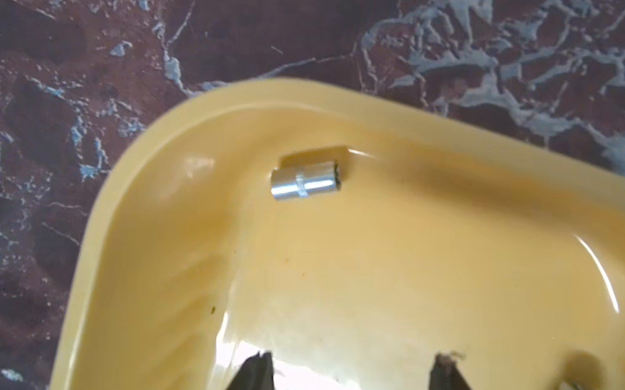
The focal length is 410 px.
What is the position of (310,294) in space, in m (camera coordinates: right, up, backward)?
(0.000, -0.034, -0.162)

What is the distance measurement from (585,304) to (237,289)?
0.405 feet

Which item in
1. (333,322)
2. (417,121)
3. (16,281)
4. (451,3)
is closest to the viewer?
(417,121)

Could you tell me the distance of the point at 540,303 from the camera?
0.462 ft

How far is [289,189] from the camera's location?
0.148m

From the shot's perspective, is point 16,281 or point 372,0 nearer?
point 372,0

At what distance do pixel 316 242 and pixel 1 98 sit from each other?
149 mm

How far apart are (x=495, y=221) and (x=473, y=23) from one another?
0.064 meters

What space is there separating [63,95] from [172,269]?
0.295 ft

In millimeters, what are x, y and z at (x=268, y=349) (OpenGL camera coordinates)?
(-16, -54, -170)

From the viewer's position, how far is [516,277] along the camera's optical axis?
0.464 feet

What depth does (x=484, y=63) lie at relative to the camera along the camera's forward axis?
135mm

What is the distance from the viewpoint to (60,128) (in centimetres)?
18.2

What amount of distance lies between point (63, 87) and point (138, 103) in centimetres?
3.5

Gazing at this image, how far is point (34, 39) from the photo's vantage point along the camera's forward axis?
17.8cm

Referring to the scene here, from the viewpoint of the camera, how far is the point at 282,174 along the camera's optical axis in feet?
0.487

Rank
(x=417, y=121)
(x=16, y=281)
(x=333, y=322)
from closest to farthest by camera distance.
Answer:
1. (x=417, y=121)
2. (x=333, y=322)
3. (x=16, y=281)

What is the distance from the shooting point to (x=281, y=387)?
0.561ft

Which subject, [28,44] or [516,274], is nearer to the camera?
[516,274]

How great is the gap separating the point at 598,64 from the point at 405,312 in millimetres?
103

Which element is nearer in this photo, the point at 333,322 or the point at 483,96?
the point at 483,96

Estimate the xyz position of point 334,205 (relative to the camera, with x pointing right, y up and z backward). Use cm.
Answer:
(0.9, -0.3, -15.3)

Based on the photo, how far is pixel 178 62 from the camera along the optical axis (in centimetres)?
16.3
